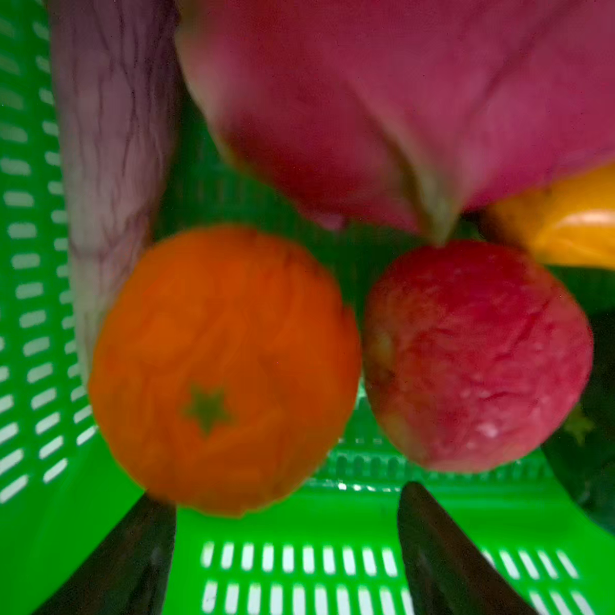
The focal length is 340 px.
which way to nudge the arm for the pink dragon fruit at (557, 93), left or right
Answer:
right
